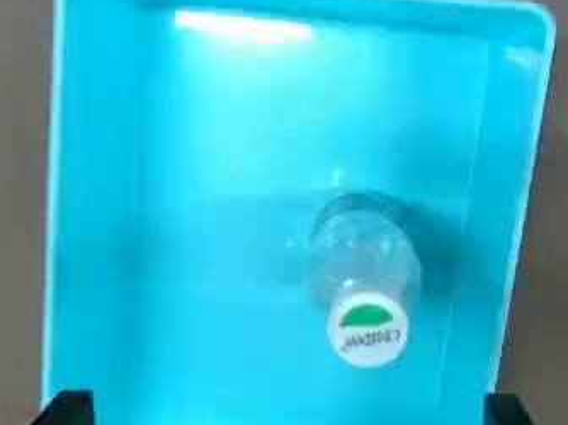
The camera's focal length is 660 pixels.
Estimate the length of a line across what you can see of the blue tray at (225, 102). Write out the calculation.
Real span ≈ 24.0 cm
Edges: (48, 248), (506, 297)
Span in pixels = √((506 - 48)² + (297 - 248)²) = 461 px
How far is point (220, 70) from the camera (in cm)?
41.8
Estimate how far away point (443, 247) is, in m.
0.432
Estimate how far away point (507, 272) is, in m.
0.332
